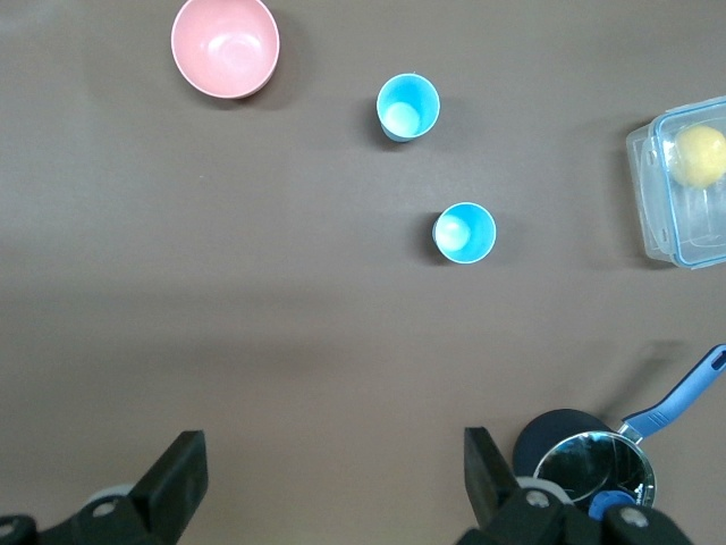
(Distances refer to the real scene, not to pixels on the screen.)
(1) Distance of pixel column 116, row 328 relative to pixel column 489, row 143?
Solution: 60.2 cm
(2) Can you tell how far pixel column 112, row 269 is from the camera?
Solution: 62.9 cm
(3) how far away is pixel column 489, row 143 from the camera in this shot
Solution: 62.0 cm
(4) Tell me the distance from the camera to pixel column 199, row 337.
Solution: 64.1 cm
(5) Give me the range from the camera to pixel column 681, row 218.
Solution: 60.4 cm
(6) Pixel column 584, row 275 — depth?
Solution: 64.0 cm
